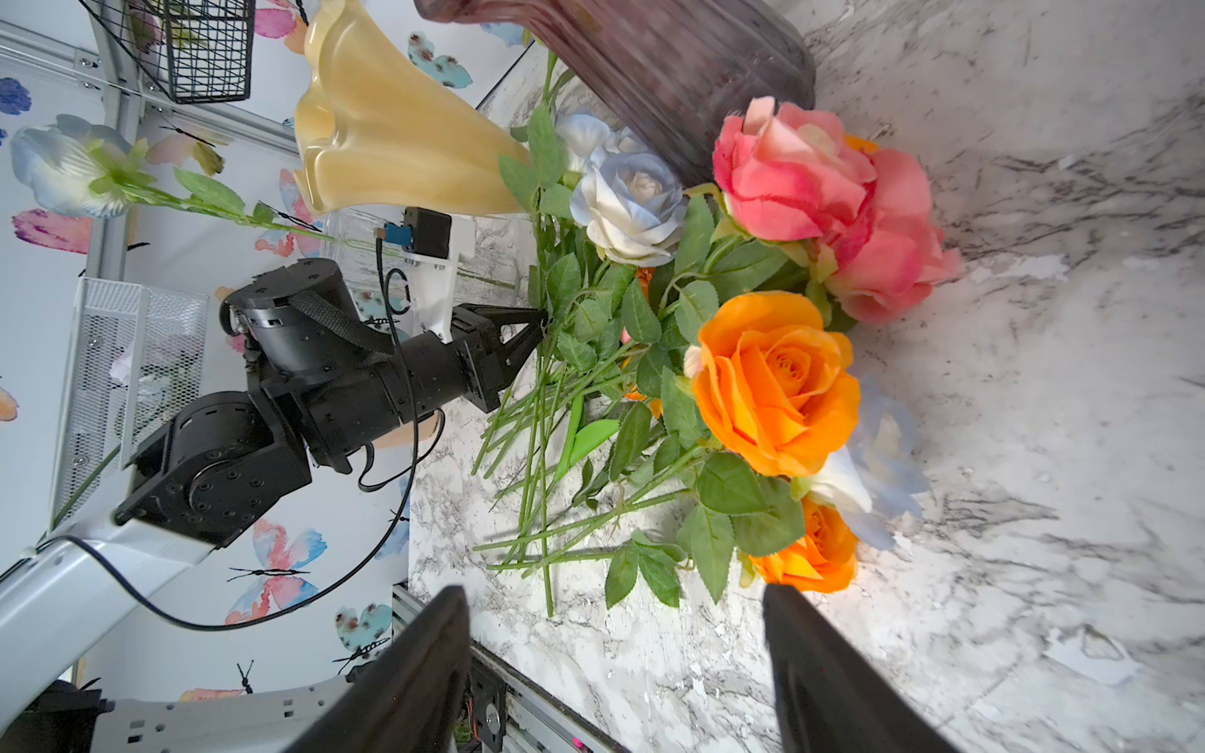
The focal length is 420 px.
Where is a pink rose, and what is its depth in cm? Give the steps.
Pixel: (792, 179)
Endpoints: (713, 154), (866, 194)
Span in pixels = sqrt((866 - 713)**2 + (194 - 154)**2) = 158 px
Real span ~ 7.0 cm
Distance = focal length * real span / span in pixels = 420 * 7.0 / 158 = 18.6 cm
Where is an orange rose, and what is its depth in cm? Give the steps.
Pixel: (776, 390)
Endpoints: (719, 439), (826, 332)
Span in pixels = sqrt((826 - 719)**2 + (439 - 332)**2) = 151 px
Real span ~ 6.5 cm
Distance = focal length * real span / span in pixels = 420 * 6.5 / 151 = 18.1 cm
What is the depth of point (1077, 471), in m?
0.18
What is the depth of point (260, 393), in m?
0.24
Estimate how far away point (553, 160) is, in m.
0.31
